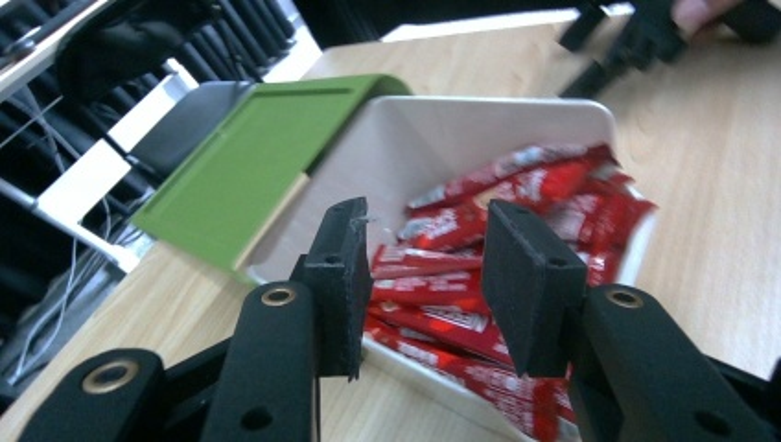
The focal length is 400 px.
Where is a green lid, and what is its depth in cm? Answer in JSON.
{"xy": [249, 166], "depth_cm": 24.1}
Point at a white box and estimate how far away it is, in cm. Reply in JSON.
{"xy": [477, 126], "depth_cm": 21.4}
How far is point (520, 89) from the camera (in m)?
0.375
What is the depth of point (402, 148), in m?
0.263
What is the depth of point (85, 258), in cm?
181.8
